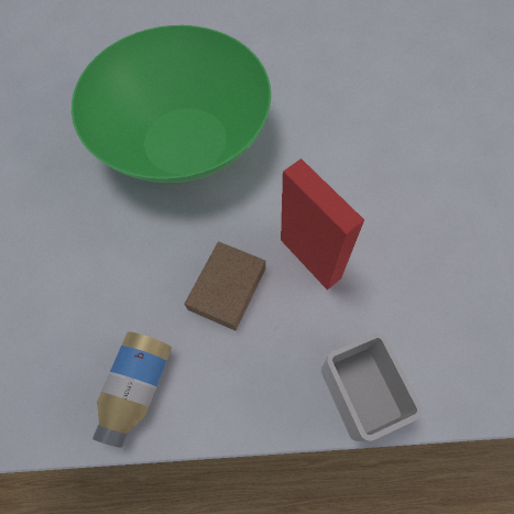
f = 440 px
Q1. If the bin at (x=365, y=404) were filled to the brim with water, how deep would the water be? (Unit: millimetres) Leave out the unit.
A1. 58

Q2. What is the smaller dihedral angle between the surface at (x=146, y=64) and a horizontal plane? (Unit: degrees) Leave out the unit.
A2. 56

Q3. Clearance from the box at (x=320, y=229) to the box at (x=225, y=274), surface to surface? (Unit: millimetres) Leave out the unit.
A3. 38

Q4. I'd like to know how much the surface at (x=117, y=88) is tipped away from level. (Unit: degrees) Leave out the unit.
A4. 55

